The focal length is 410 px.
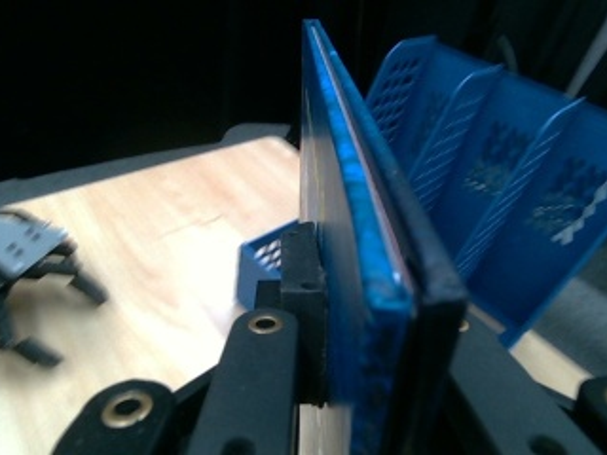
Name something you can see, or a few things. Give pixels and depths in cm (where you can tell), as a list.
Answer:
- rack (522, 200): 46.3 cm
- book (355, 247)

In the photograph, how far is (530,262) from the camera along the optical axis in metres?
0.485

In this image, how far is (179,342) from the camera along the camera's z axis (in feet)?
1.416

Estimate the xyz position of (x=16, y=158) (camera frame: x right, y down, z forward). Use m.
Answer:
(-0.933, -0.225, 1.315)

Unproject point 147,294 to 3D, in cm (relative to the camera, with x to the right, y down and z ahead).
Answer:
(-18.0, 7.7, 47.0)

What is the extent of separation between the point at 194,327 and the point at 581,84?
207.8 cm

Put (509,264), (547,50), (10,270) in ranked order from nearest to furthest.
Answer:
(10,270) → (509,264) → (547,50)

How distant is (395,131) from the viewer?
1.721ft

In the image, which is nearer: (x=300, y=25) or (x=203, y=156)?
(x=203, y=156)

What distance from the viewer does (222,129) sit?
1749 mm

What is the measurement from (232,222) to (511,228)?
35.7 centimetres

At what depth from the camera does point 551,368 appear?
0.489 meters

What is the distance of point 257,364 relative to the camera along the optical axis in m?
0.061

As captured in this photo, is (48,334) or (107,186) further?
(107,186)

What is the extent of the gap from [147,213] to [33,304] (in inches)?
7.17

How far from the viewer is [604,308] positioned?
5.008 feet

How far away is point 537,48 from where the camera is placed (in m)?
1.855

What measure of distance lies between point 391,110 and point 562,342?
4.190ft
